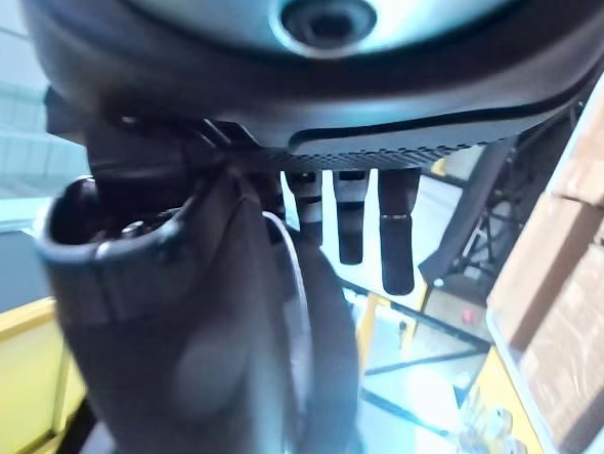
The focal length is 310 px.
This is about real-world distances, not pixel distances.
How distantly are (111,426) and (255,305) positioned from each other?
0.036m

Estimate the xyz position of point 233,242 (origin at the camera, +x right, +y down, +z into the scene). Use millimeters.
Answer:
(-15, 3, 67)

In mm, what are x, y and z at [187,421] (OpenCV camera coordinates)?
(-24, 41, 65)

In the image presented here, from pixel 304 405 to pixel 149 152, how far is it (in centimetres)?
7.9

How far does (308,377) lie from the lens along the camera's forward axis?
92mm

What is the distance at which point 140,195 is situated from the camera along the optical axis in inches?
2.54

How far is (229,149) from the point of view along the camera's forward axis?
0.072 metres

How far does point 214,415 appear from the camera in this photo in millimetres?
67

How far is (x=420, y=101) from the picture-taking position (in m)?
0.056

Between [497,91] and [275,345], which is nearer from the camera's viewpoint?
[497,91]

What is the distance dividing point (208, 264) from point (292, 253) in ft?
0.138

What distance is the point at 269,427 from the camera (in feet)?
0.252

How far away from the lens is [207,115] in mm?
63

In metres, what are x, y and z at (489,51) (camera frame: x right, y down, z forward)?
(0.029, -0.027, 0.049)

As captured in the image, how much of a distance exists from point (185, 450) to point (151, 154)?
0.063 m

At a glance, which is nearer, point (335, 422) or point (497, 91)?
point (497, 91)

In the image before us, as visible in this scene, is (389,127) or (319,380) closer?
(389,127)

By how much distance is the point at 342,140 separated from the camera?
7.2 cm

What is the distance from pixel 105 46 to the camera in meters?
0.054

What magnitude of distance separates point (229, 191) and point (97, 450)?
0.410ft

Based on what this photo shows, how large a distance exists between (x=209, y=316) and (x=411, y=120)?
55mm
